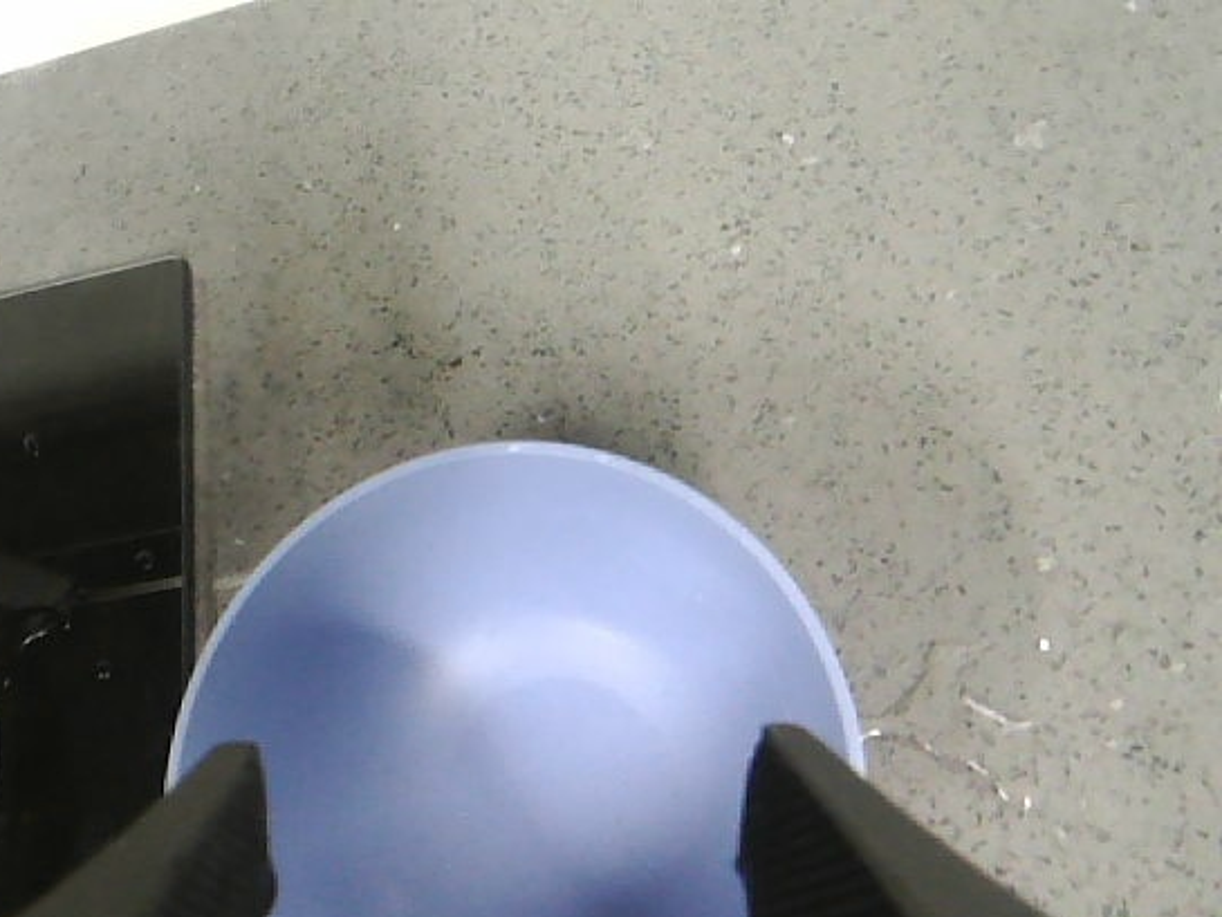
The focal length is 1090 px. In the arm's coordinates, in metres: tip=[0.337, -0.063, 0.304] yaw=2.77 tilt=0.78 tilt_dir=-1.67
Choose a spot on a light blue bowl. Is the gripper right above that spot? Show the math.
Light blue bowl: at (505, 675)
Spot straight below the gripper: (695, 892)
Error right in the image ≈ -0.048 m
Error up in the image ≈ 0.059 m
Image right, in the arm's axes = (cos(yaw), sin(yaw)) = (cos(2.77), sin(2.77)) = (-0.932, 0.363)
Image up, in the arm's axes = (-sin(yaw), cos(yaw)) = (-0.363, -0.932)
Move = error right × image right + error up × image up = -0.048 × (-0.932, 0.363) + 0.059 × (-0.363, -0.932) = (0.023, -0.072) m
New position = tip + move = (0.337, -0.063) + (0.023, -0.072) = (0.360, -0.135) m
Distance to move = √(0.023² + (-0.072)²) = 0.076 m
Lined up (within 0.02 m)? 0.076 ≥ 0.02, so no
